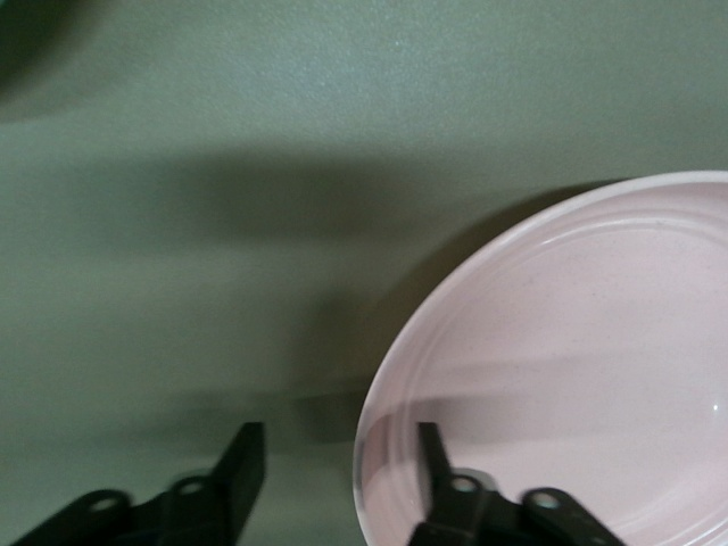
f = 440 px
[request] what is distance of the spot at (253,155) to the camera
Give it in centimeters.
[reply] About 13.5 centimeters
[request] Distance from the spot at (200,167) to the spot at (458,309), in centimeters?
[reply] About 9.3 centimeters
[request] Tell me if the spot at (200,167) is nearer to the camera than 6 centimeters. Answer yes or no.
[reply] No
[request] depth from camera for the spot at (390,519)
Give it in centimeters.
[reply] About 16.5 centimeters
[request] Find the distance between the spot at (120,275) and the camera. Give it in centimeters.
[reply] About 14.4 centimeters
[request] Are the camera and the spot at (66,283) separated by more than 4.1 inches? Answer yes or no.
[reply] Yes
